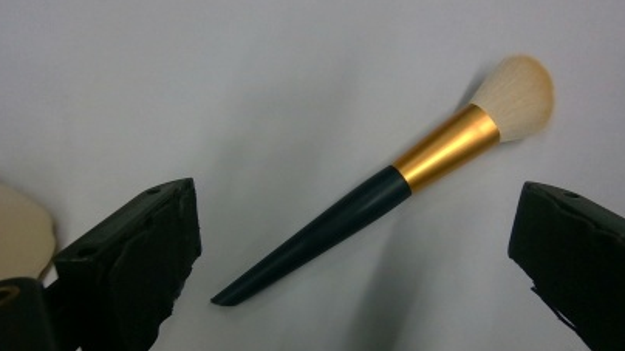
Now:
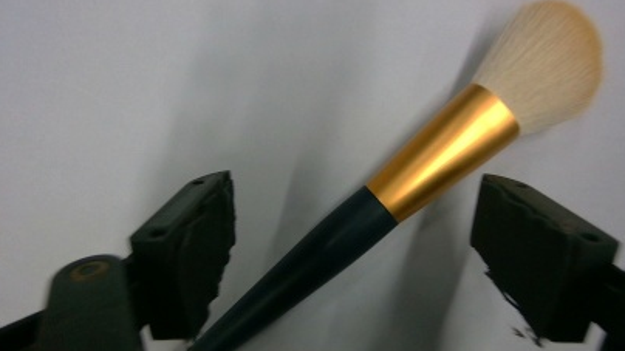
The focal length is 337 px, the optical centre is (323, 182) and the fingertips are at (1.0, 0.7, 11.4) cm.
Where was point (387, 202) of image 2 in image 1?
[405, 176]
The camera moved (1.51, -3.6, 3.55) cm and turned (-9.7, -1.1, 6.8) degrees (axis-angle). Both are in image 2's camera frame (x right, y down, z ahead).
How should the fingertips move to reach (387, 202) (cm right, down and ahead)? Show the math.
Match in image 1: (405, 176)
Lens distortion: small
With the camera's turn undone = (405, 176) rotated by (9.7, 1.1, -6.8) degrees = (409, 108)
Disparity in y = 108 − 202 = -94 px
Pixels from centre = 108 − 182 = -74 px
Depth = (focal length × move down − pixels from centre × move ahead) / disparity = (337 × (-3.6) − (-74) × 3.55) / (-94) = (-1213.2 − (-262.7)) / (-94) = -950.5 / (-94) = 10.1 cm
Right of the camera = (x − centre x) × depth / focal length = (387 − 323) × 10.1 / 337 = 1.9 cm
Down from the camera = (y − centre y) × depth / focal length = (202 − 182) × 10.1 / 337 = 0.6 cm
Offset = (right, down, depth) − fingertips = (1.9, 0.6, 10.1) − (1.0, 0.7, 11.4) = (0.9, -0.1, -1.3) cm
Between the fingers? yes
